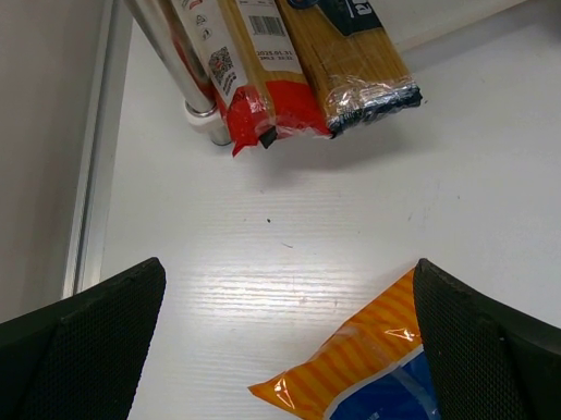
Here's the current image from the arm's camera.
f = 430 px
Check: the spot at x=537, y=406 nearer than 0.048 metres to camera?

Nope

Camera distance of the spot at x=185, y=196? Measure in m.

0.412 metres

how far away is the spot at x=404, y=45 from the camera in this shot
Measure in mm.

349 millimetres

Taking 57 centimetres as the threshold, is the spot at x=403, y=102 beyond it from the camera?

Nope

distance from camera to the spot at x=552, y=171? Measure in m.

0.383 metres

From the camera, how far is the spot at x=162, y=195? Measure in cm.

41.5 centimetres

